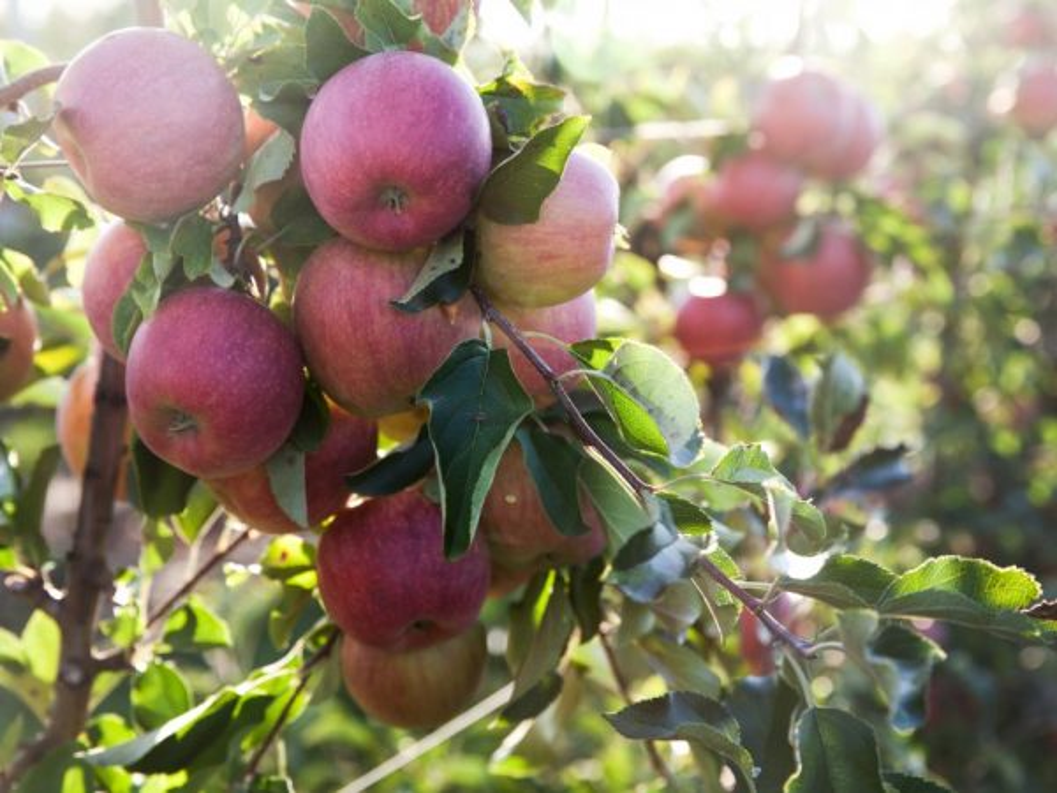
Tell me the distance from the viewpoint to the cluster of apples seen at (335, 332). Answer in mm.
776
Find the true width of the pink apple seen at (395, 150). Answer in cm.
7.5
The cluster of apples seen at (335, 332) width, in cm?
23.5
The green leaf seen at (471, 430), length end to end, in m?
0.079
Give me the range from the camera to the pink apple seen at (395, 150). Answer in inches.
29.2
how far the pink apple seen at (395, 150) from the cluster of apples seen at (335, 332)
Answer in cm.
7.9
